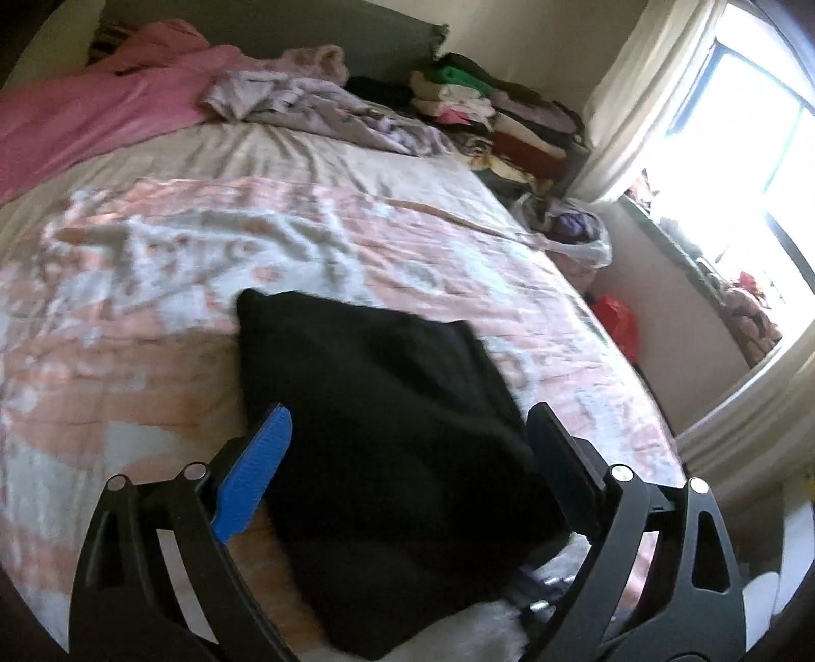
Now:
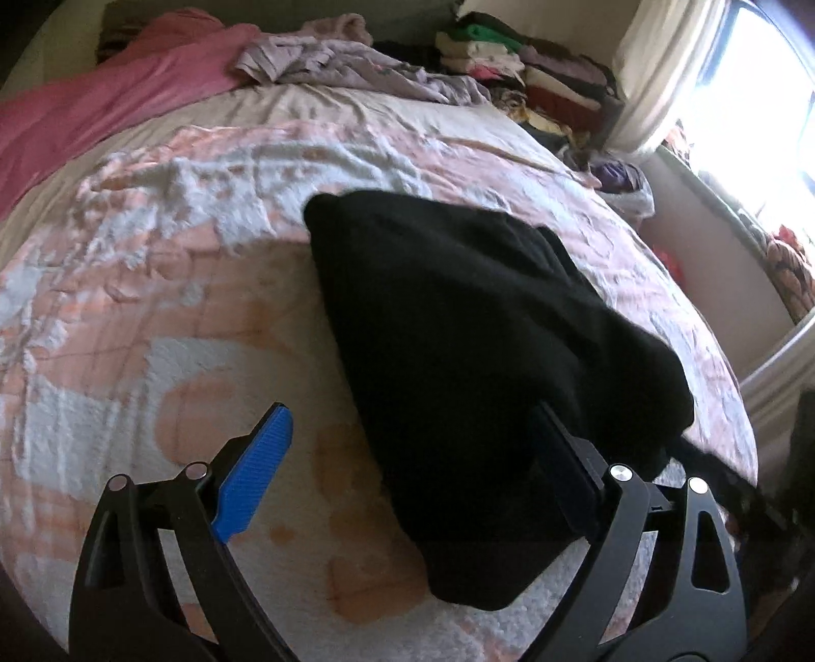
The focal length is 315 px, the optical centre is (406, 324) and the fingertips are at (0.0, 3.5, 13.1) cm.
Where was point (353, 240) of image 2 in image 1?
[271, 344]
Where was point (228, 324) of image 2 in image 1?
[167, 415]
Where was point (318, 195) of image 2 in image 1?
[248, 289]
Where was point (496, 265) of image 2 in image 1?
[395, 383]
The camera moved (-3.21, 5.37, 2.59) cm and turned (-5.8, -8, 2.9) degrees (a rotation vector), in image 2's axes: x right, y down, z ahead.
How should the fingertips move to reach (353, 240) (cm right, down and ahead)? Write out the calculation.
In image 1: (271, 344)
Lens distortion: too large to triangulate
Depth by eye ≈ 17.2 cm
Right of the camera ≈ -3.0 cm
Down from the camera ≈ -4.8 cm
From the fingertips = (right, down, depth) − fingertips = (-3.0, -4.8, 17.2) − (0.0, 3.5, 13.1) = (-3.0, -8.3, 4.1) cm
If I closed now, would that point be between the fingertips? no
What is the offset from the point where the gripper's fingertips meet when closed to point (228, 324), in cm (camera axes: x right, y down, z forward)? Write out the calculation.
In image 1: (167, 415)
Lens distortion: too large to triangulate
Depth by eye ≈ 16.8 cm
Right of the camera ≈ -10.8 cm
Down from the camera ≈ 0.0 cm
From the fingertips = (right, down, depth) − fingertips = (-10.8, 0.0, 16.8) − (0.0, 3.5, 13.1) = (-10.8, -3.5, 3.7) cm
If I closed now, would that point be between the fingertips? no
